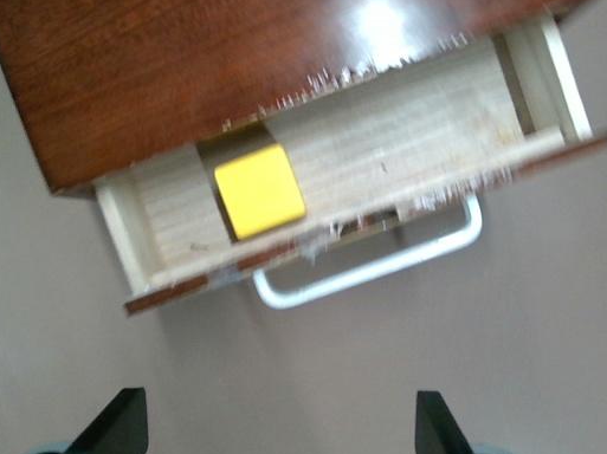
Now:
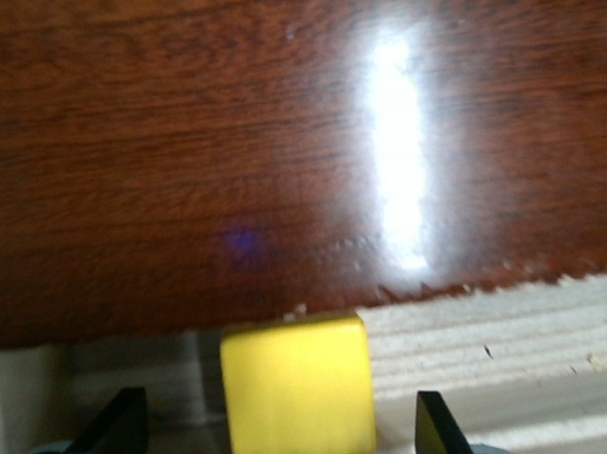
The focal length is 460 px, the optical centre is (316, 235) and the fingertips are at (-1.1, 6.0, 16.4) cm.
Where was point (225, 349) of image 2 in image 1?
[217, 174]
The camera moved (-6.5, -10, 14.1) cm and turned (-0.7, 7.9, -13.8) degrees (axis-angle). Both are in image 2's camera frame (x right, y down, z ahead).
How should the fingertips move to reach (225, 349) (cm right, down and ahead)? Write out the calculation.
In image 1: (217, 174)
Lens distortion: small
Without the rotation = (217, 174) rotated by (0.7, -7.9, 13.8) degrees = (168, 135)
Parallax in y = 135 - 349 = -214 px
Pixels from centre = 135 - 235 = -100 px
Depth = (focal length × move down - pixels from centre × move ahead) / parallax = (460 × (-10) - (-100) × 14.1) / (-214) = (-4600 - (-1410)) / (-214) = -3190 / (-214) = 14.9 cm
Right of the camera = (x - centre x) × depth / focal length = (225 - 316) × 14.9 / 460 = -2.9 cm
Down from the camera = (y - centre y) × depth / focal length = (349 - 235) × 14.9 / 460 = 3.7 cm
From the fingertips = (right, down, depth) - fingertips = (-2.9, 3.7, 14.9) - (-1.1, 6.0, 16.4) = (-1.8, -2.3, -1.5) cm
Is that point where the fingertips would close? no
